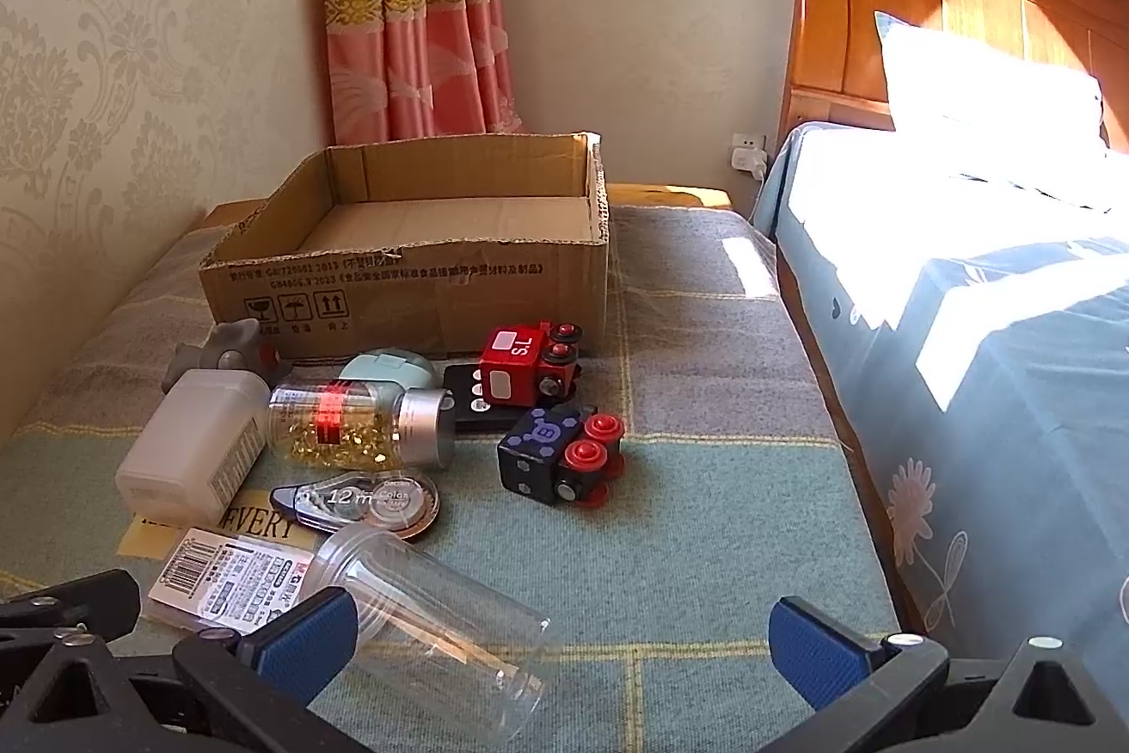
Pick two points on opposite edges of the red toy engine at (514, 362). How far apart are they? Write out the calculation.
True size ≈ 5.2 cm
Edges: (479, 361), (578, 366)
Size in pixels = √((578 − 479)² + (366 − 361)²) = 99 px
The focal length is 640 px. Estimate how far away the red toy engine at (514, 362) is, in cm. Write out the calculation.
Distance = focal length × true size ÷ size in pixels = 640 × 5.2 ÷ 99 = 33.6 cm
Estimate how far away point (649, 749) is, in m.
0.22
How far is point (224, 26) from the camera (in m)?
0.56
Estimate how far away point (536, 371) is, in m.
0.33
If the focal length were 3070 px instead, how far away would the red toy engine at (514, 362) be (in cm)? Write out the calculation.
Distance = focal length × true size ÷ size in pixels = 3070 × 5.2 ÷ 99 = 161.3 cm
